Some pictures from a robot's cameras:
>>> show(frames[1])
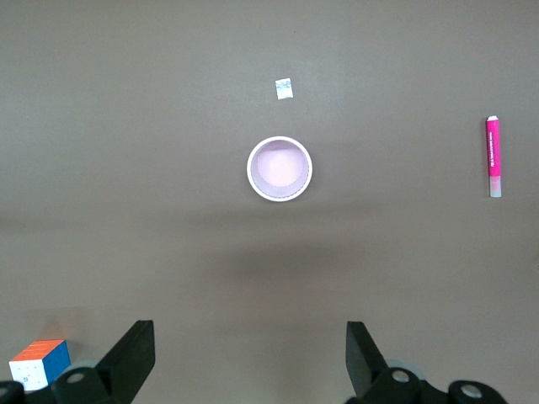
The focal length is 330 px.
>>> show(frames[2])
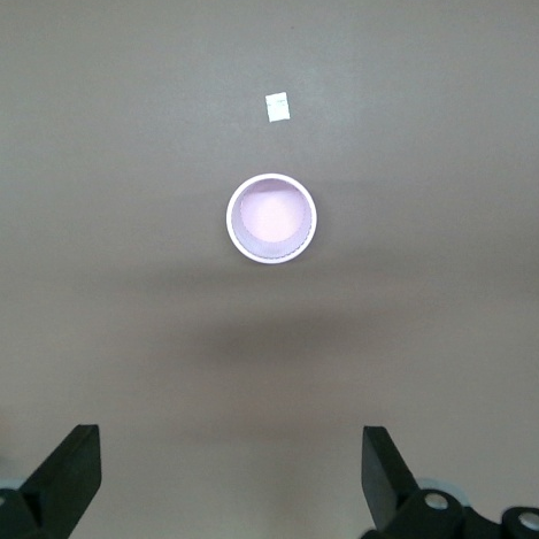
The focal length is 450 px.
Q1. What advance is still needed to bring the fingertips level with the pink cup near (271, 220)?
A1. Around 38.2 centimeters.

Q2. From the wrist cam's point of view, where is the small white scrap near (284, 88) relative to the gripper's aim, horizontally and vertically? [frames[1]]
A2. Right by 2.9 centimeters; up by 21.6 centimeters.

